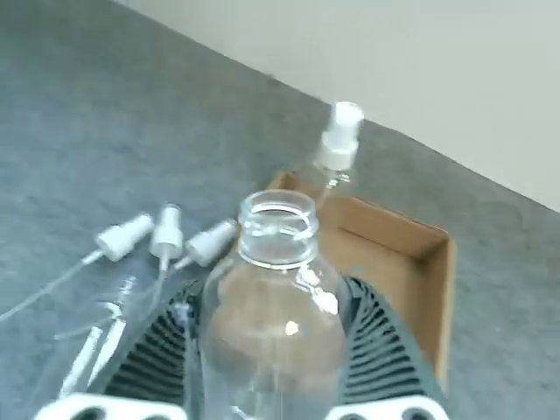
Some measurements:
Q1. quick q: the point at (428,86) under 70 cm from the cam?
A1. Yep.

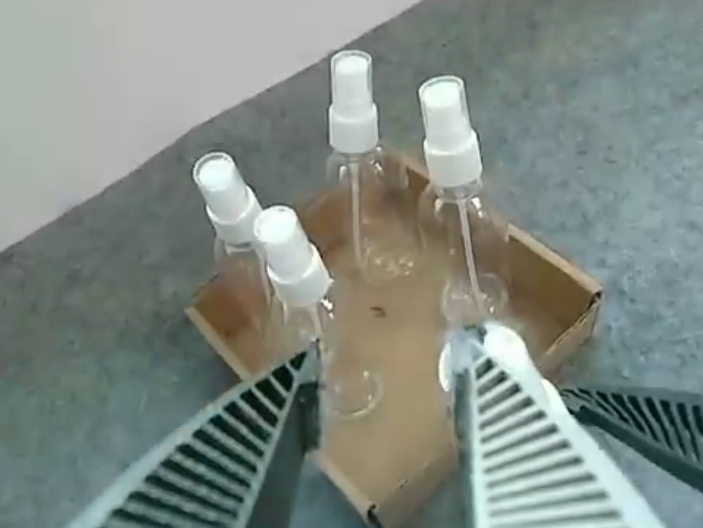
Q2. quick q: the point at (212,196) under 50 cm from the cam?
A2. Yep.

